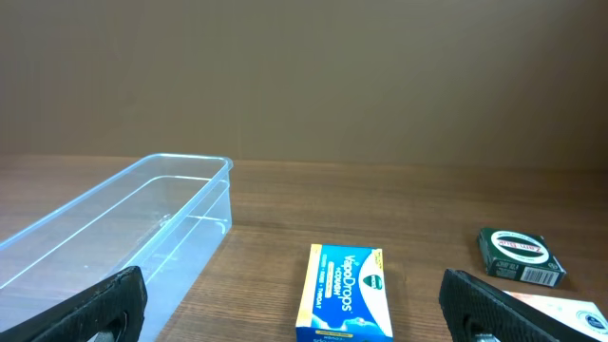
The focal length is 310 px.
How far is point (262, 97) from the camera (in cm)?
58.0
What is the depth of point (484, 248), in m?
0.366
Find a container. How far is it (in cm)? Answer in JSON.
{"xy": [148, 221], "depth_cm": 43.0}
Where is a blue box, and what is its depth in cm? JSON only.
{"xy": [343, 314], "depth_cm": 26.7}
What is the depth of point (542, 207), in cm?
46.5
